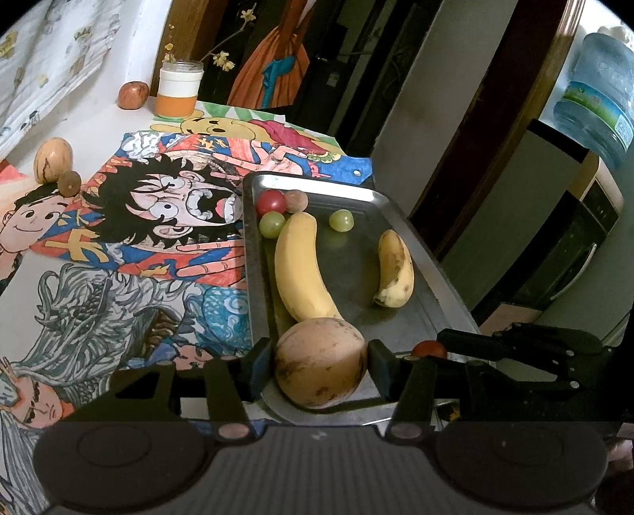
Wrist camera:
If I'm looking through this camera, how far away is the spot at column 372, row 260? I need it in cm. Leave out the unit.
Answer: 29.8
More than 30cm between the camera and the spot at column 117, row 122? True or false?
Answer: true
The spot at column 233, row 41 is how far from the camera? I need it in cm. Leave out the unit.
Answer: 62.7
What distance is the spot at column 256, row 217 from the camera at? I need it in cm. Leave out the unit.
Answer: 27.6
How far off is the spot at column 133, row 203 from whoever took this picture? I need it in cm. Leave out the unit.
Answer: 24.2
